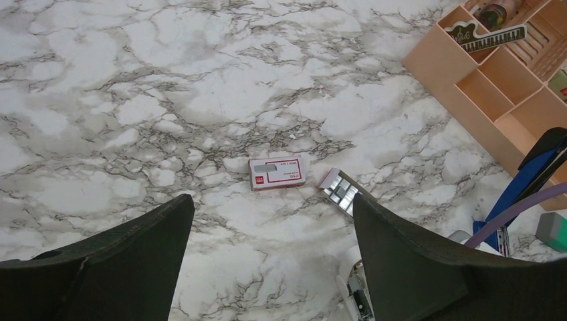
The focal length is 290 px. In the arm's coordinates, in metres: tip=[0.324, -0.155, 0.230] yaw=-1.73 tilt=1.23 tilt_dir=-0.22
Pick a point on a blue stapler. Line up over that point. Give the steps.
Blue stapler: at (546, 157)
Where the gripper would land: (245, 240)
Gap right in the picture ≈ 0.339 m
Gap up in the picture ≈ 0.089 m
Picture right, in the arm's axes = (cos(yaw), sin(yaw)) = (cos(-1.73), sin(-1.73)) = (-0.159, -0.987)
Picture up, in the arm's axes = (-sin(yaw), cos(yaw)) = (0.987, -0.159)
Move = gap right · picture right + gap up · picture up = 0.339 · (-0.159, -0.987) + 0.089 · (0.987, -0.159) = (0.034, -0.349) m
Goal = tip + move = (0.324, -0.155) + (0.034, -0.349) = (0.358, -0.504) m
Length of the move = √(0.034² + (-0.349)²) = 0.351 m
Already lined up (within 0.02 m)? 0.351 ≥ 0.02, so no
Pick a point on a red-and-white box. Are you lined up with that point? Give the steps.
Red-and-white box: at (276, 173)
Where the gripper would land: (245, 240)
Gap right in the picture ≈ 0.035 m
Gap up in the picture ≈ 0.081 m
Picture right, in the arm's axes = (cos(yaw), sin(yaw)) = (cos(-1.73), sin(-1.73)) = (-0.159, -0.987)
Picture up, in the arm's axes = (-sin(yaw), cos(yaw)) = (0.987, -0.159)
Move = gap right · picture right + gap up · picture up = 0.035 · (-0.159, -0.987) + 0.081 · (0.987, -0.159) = (0.074, -0.047) m
Goal = tip + move = (0.324, -0.155) + (0.074, -0.047) = (0.398, -0.202) m
Length of the move = √(0.074² + (-0.047)²) = 0.088 m
Lined up (within 0.02 m)? 0.088 ≥ 0.02, so no
